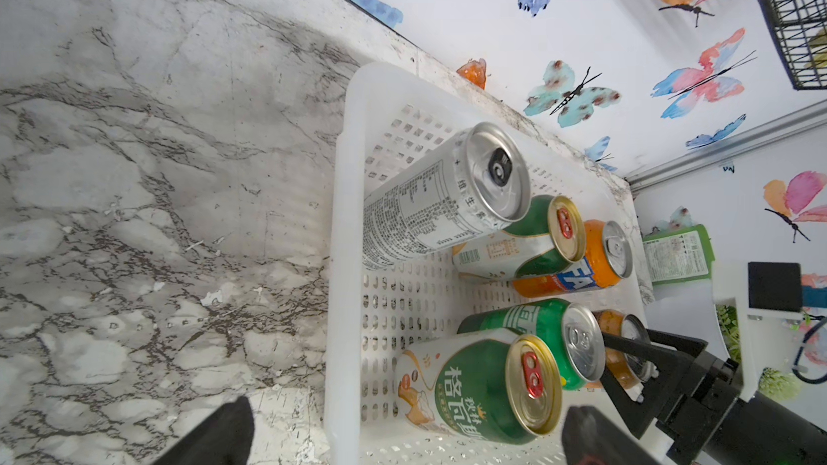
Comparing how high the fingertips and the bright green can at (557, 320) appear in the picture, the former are lower.
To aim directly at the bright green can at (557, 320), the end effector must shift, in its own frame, down.
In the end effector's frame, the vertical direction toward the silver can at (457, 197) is up.
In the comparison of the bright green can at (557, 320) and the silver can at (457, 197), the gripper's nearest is the silver can.
